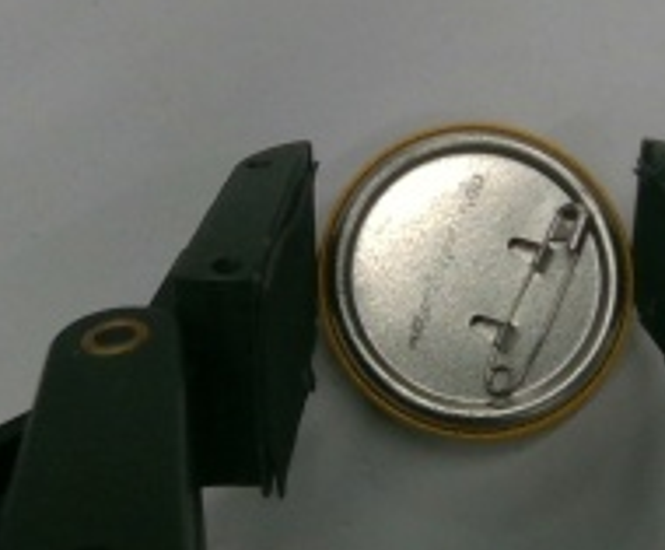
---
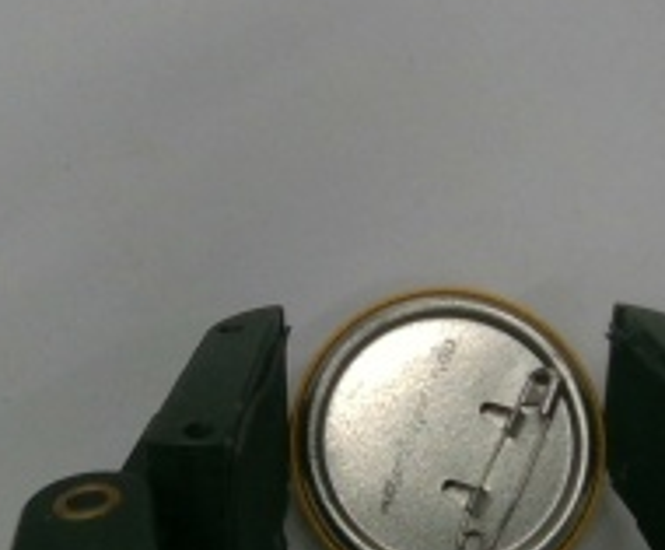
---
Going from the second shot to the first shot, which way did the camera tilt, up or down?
Down

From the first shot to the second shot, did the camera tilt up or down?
Up

